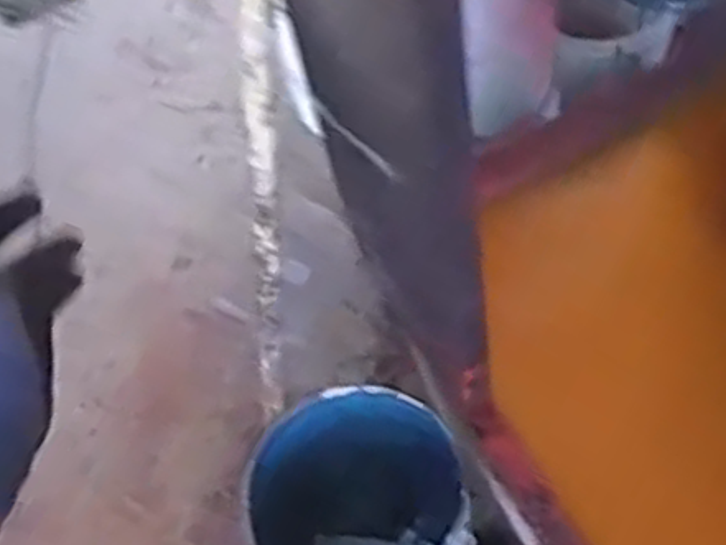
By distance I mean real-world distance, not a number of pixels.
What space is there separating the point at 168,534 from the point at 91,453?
0.592ft

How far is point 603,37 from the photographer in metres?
1.663

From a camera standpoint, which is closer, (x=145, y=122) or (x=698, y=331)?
(x=698, y=331)

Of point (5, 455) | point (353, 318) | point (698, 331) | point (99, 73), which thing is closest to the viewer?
point (5, 455)

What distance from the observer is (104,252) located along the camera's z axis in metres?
1.872

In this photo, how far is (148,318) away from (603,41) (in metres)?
0.875

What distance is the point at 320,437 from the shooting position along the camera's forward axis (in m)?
1.504

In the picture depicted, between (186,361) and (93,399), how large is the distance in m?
0.156

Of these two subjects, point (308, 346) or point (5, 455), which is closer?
point (5, 455)

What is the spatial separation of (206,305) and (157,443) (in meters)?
0.242

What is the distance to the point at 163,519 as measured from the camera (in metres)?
1.789

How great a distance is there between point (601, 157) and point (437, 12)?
0.769m

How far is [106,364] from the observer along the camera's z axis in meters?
1.836

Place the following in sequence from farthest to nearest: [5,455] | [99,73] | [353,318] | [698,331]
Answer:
[99,73], [353,318], [698,331], [5,455]

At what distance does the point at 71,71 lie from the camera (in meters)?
2.283

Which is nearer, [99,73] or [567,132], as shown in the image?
[567,132]

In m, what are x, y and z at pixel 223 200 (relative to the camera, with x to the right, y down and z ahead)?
(-0.227, -0.121, 1.867)

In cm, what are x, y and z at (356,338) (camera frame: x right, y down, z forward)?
(-0.6, 11.6, 187.6)

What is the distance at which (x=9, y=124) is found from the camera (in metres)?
2.319

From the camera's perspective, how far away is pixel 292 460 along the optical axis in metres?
1.508

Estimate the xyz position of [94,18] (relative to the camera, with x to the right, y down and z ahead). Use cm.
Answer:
(-50.3, -48.7, 219.0)

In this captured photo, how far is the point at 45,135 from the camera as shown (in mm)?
2339

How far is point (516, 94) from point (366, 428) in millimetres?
518
